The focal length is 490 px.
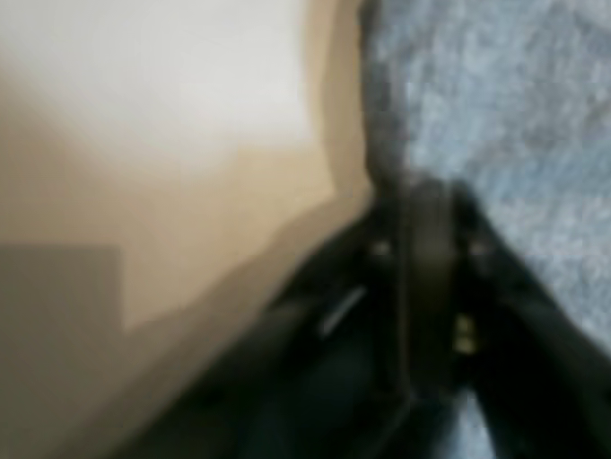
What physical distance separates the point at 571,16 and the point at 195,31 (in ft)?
0.313

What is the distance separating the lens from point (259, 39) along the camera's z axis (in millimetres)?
124

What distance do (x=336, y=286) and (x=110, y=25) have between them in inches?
3.38

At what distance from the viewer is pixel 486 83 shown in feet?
0.378

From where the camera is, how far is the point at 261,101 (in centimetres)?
12.3

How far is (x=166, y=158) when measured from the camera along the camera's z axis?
0.404 ft

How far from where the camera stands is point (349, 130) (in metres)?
0.119

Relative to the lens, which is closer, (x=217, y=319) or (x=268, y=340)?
(x=268, y=340)

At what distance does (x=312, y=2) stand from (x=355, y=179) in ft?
0.149

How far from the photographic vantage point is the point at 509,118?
0.379 feet

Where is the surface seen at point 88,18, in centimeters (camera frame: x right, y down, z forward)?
(-4.8, -4.9, 12.8)

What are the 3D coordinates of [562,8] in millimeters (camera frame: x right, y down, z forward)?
(67, -59, 118)

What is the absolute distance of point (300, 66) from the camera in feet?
0.403

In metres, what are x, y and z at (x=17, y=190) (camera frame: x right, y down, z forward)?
(-0.062, -0.008, 0.125)

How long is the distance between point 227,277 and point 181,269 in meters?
0.010

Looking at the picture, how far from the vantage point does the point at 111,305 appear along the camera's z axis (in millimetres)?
121

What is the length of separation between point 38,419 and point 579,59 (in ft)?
0.505

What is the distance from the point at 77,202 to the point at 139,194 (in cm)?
1.3

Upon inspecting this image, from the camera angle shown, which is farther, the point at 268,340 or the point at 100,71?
the point at 100,71

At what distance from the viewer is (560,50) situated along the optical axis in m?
0.118
